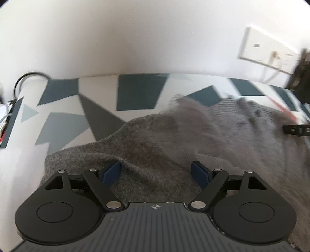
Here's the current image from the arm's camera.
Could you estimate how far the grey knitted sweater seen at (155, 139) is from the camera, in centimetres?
17.2 centimetres
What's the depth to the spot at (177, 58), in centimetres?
29.1 centimetres
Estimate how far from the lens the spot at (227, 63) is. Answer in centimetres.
30.6 centimetres
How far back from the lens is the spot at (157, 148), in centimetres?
16.2 centimetres
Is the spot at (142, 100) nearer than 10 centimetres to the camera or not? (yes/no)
no
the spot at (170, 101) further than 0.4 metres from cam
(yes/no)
no
